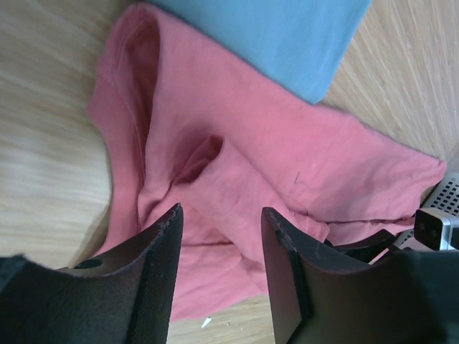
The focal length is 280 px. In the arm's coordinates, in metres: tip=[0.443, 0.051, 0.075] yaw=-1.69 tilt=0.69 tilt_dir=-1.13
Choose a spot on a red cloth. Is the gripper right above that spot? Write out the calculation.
Red cloth: pixel (203, 134)
Going straight down, the gripper lands at: (199, 186)
Error right in the picture ≈ 0.018 m
Error up in the picture ≈ 0.021 m
Picture right, in the arm's axes = (cos(yaw), sin(yaw)) = (cos(-1.69), sin(-1.69)) = (-0.119, -0.993)
Picture up, in the arm's axes = (-sin(yaw), cos(yaw)) = (0.993, -0.119)
Move = error right × picture right + error up × picture up = 0.018 × (-0.119, -0.993) + 0.021 × (0.993, -0.119) = (0.019, -0.020) m
Target = tip + move = (0.443, 0.051) + (0.019, -0.020) = (0.462, 0.031) m
Distance to move = √(0.019² + (-0.020)²) = 0.028 m
Lined up (within 0.02 m)? 0.028 ≥ 0.02, so no
